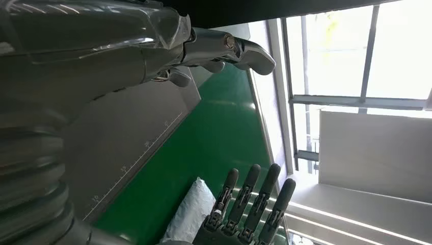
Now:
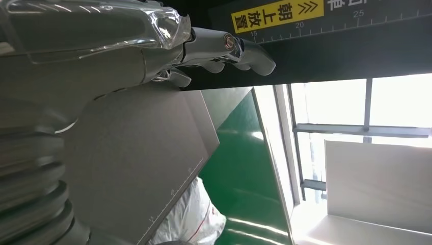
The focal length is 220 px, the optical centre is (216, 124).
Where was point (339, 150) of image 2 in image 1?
[333, 121]
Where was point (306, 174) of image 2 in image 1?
[300, 146]
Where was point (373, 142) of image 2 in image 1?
[368, 113]
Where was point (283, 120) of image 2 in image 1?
[279, 92]
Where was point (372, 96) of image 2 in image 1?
[371, 67]
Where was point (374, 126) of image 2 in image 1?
[370, 98]
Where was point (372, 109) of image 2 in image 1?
[369, 80]
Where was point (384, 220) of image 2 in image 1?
[372, 189]
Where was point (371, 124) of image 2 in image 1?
[367, 96]
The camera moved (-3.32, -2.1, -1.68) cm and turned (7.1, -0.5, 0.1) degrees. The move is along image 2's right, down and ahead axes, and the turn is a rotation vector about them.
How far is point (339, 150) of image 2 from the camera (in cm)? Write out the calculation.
Match in image 1: (333, 121)
Lens distortion: small
Without the rotation = (333, 121) rotated by (-7.1, 0.5, -0.1) degrees = (336, 148)
Parallax in x = 336 − 339 = -3 px, too small to triangulate
Depth by eye ≈ 248.8 cm
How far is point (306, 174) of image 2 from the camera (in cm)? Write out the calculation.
Match in image 1: (300, 146)
Lens distortion: small
Without the rotation = (300, 146) rotated by (-7.1, 0.5, -0.1) degrees = (304, 174)
Parallax in x = 304 − 306 = -2 px, too small to triangulate
Depth by eye ≈ 325.4 cm
